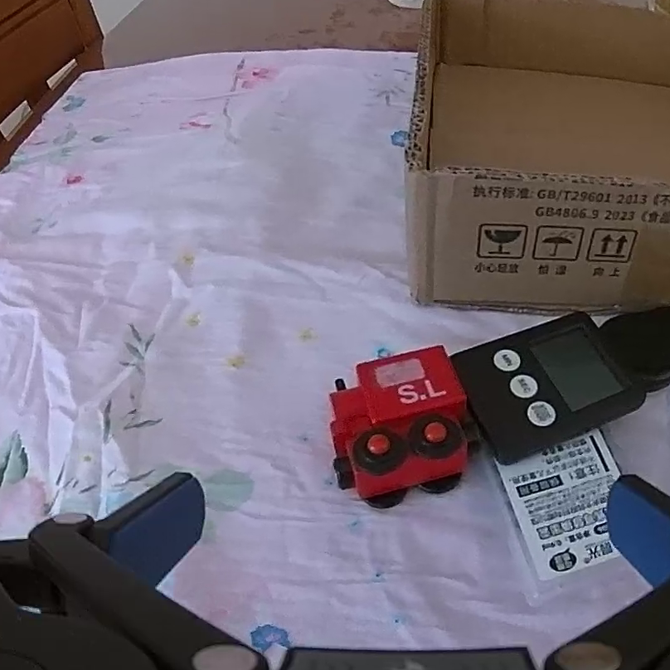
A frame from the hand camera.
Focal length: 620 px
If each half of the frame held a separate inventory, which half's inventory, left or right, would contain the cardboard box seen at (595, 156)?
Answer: right
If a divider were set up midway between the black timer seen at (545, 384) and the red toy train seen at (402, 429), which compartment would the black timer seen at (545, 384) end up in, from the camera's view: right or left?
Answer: right
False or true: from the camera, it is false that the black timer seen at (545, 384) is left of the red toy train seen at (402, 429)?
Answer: true
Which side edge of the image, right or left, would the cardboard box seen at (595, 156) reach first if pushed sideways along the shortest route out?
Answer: right
